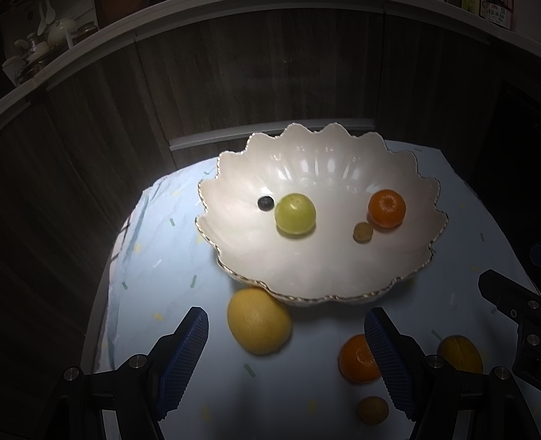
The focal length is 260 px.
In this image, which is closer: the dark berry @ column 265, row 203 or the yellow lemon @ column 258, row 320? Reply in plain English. It's the yellow lemon.
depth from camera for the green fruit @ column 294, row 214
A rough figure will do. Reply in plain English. Depth: 11 in.
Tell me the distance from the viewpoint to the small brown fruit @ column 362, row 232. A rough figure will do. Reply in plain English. The depth is 11 in.
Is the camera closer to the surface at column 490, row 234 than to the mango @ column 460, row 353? No.
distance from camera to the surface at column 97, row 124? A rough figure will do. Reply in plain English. Roughly 23 in.
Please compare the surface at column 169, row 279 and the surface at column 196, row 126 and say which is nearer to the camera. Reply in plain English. The surface at column 169, row 279 is nearer the lens.
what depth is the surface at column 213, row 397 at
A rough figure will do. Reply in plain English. About 7 in from the camera.
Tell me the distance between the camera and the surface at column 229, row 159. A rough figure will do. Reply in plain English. That's 13 in.
